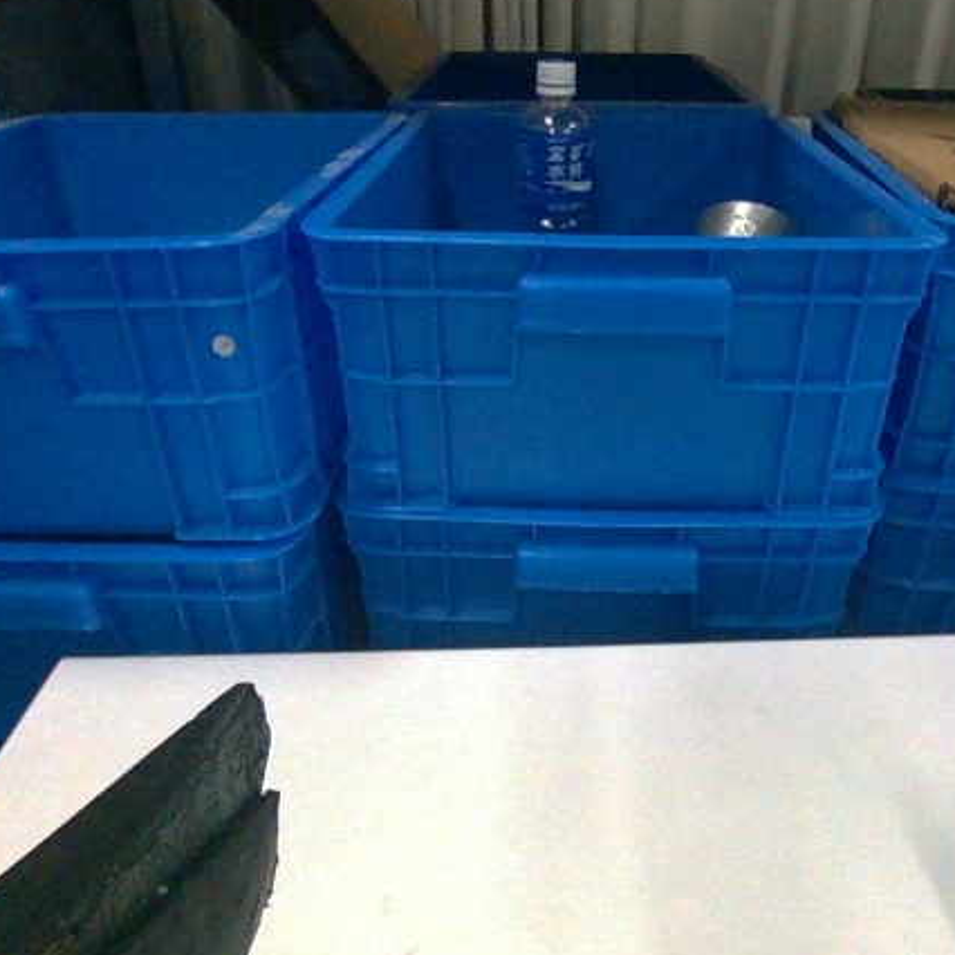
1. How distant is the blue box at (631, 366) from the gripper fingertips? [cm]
37.4 cm
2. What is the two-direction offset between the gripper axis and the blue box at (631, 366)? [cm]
2.7 cm right, 11.1 cm down
